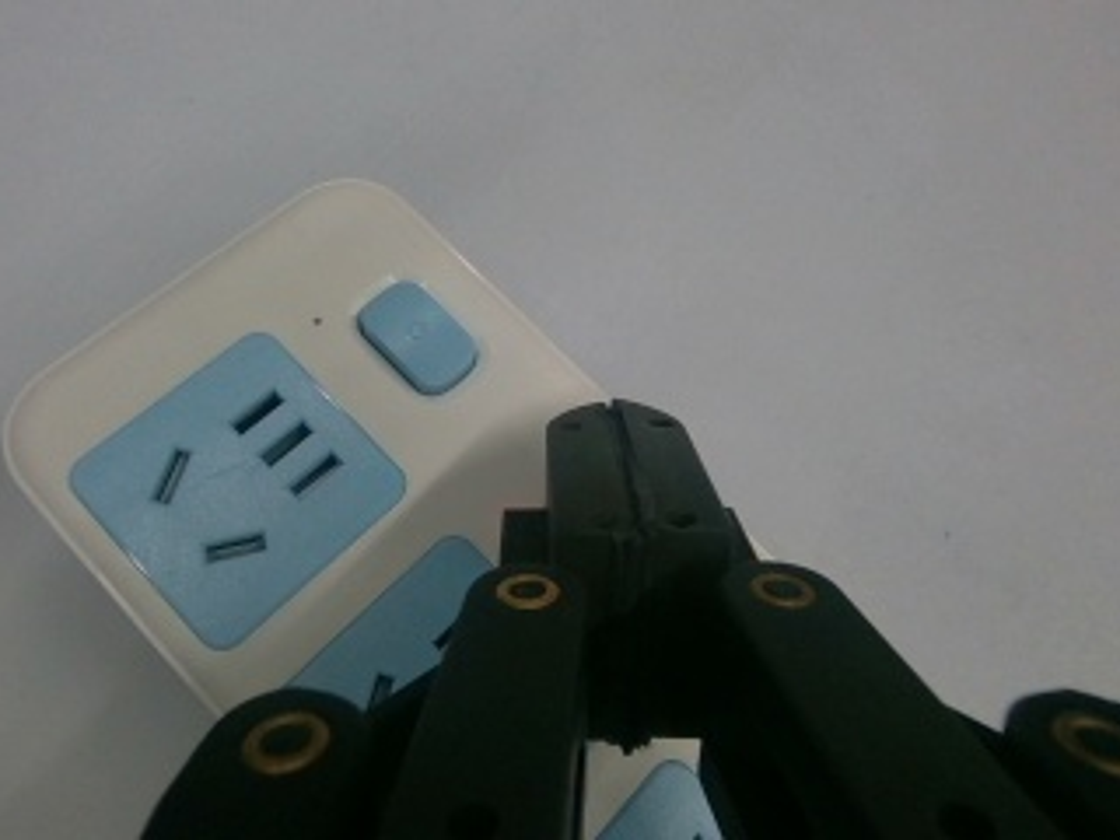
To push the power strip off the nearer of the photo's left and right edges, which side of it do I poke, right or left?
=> right
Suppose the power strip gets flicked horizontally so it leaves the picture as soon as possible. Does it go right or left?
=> left
